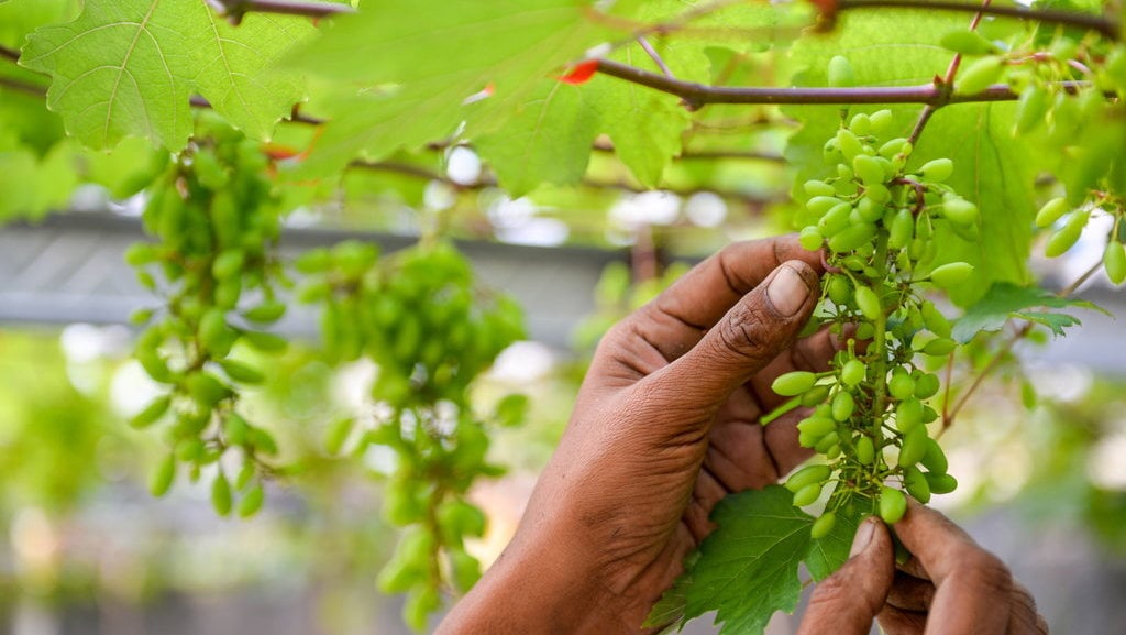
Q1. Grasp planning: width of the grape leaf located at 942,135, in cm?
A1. 11.6 cm

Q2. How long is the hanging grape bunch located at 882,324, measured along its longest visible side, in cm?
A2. 12.3 cm

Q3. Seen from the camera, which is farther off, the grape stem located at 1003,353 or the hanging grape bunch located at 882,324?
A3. the grape stem

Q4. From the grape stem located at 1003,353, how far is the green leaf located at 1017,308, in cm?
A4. 11.9 cm

